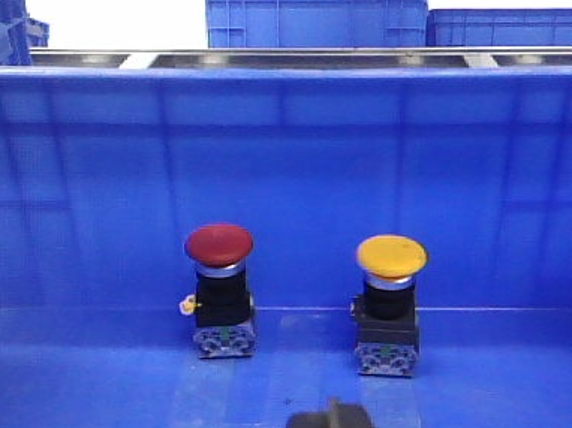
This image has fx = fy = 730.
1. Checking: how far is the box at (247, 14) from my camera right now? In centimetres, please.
118.2cm
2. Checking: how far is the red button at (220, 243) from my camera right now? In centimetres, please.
40.5cm
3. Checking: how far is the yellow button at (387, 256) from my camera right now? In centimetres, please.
39.0cm
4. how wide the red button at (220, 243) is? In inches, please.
1.4in
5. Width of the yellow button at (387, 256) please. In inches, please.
1.5in
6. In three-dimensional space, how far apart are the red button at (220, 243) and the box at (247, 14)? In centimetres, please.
87.2cm
